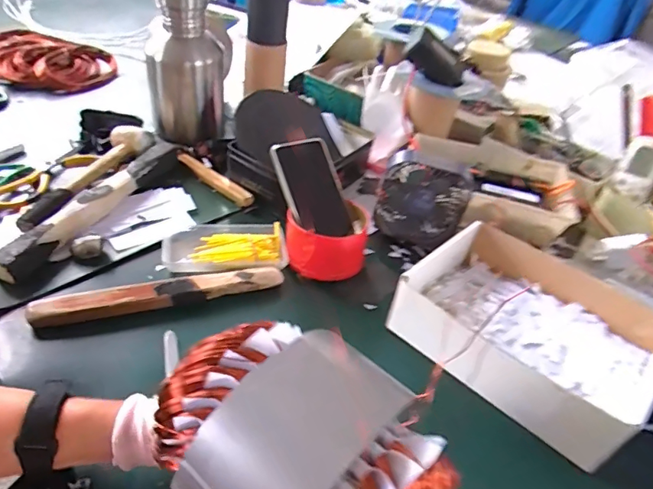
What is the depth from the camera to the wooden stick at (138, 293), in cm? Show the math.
Edges: (24, 317), (282, 273)
True size across the line of sight ≈ 29.8 cm
Apparent size = √((282 - 24)² + (317 - 273)²) = 262 px
Focal length ≈ 490 px
Depth = focal length × true size / apparent size = 490 × 29.8 / 262 = 55.7 cm
